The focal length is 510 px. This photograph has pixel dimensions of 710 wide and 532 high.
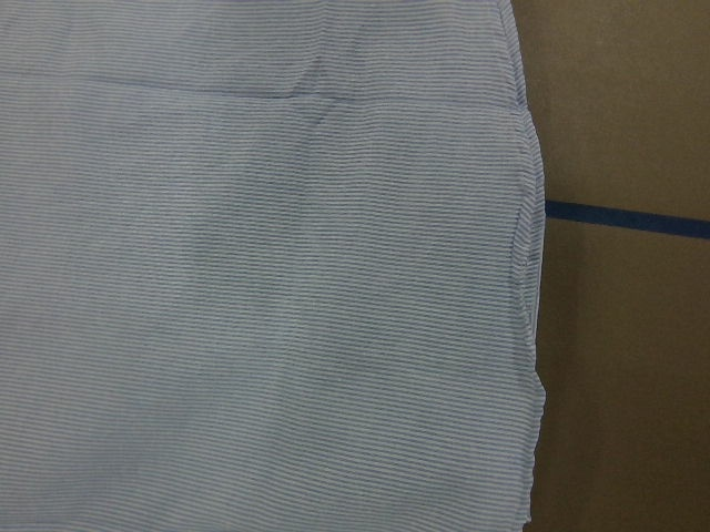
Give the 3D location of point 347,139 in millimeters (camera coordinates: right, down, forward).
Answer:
(-5, -69, 283)

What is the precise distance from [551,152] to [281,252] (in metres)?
0.160

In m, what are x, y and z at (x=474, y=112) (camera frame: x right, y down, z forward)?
(0.064, -0.083, 0.278)

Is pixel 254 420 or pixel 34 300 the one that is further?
pixel 34 300

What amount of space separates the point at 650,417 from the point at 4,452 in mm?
354

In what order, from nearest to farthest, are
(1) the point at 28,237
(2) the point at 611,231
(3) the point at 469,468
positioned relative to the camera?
1. (3) the point at 469,468
2. (2) the point at 611,231
3. (1) the point at 28,237

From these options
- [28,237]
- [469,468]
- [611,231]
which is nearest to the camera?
[469,468]

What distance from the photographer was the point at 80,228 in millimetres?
298

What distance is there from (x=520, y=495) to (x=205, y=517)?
0.164 m

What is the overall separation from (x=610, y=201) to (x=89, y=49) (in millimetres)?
323

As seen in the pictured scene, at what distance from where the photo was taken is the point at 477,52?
0.283m

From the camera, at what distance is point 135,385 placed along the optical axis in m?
0.282

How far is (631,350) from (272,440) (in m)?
0.196

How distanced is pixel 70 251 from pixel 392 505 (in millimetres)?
227

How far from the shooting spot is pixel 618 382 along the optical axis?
0.272 m

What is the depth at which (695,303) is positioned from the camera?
0.272m

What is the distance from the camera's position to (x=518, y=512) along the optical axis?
0.254m

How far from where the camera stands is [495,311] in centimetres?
26.3

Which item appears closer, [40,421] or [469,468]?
[469,468]

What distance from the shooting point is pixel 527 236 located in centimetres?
26.0

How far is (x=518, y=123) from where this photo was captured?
274 mm

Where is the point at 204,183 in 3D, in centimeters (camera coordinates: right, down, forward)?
(-8.5, -4.6, 28.8)
